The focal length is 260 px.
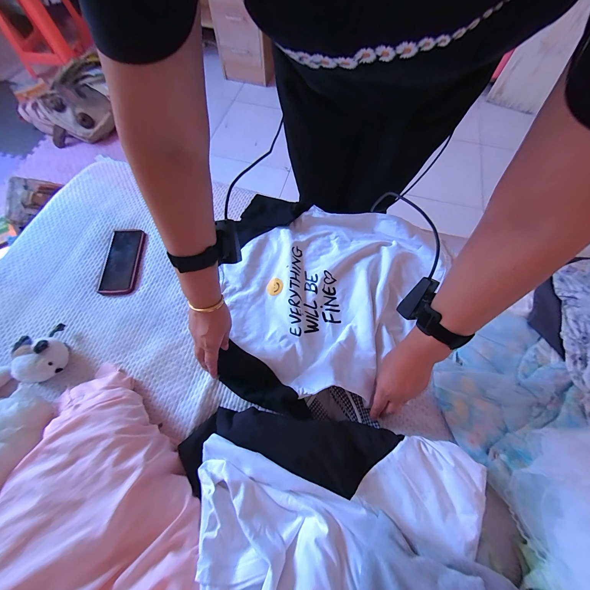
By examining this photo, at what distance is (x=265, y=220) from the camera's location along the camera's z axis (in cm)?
64.2

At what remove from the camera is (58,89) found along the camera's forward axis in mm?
1555

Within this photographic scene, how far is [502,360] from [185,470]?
624 mm

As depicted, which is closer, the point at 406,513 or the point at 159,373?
the point at 406,513

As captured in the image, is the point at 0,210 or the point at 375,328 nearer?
the point at 375,328

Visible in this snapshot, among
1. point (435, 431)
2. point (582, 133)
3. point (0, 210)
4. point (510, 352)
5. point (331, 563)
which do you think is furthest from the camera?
point (0, 210)

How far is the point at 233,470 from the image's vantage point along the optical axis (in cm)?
38.0

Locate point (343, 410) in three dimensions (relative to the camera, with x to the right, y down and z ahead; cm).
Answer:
(9.1, 21.7, 48.9)

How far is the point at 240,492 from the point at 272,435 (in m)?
0.08

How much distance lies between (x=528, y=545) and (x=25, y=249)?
117.5 centimetres

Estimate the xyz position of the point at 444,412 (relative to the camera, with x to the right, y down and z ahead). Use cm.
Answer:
(28.5, 22.3, 49.5)

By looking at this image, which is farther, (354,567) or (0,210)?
(0,210)

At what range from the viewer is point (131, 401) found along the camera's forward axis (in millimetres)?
449

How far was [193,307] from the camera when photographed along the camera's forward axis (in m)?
0.42

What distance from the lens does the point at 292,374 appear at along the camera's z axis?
515 millimetres

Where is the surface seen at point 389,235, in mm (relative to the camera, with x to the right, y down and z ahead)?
(234, -149, 647)

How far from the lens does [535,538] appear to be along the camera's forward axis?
39.3cm

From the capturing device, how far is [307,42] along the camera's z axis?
0.824 feet

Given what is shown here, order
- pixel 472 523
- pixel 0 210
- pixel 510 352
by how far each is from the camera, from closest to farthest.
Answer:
1. pixel 472 523
2. pixel 510 352
3. pixel 0 210

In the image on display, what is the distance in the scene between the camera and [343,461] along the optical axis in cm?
38.7

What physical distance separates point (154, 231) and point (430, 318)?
0.65 meters

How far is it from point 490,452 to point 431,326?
312 millimetres

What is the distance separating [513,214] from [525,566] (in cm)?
53.5
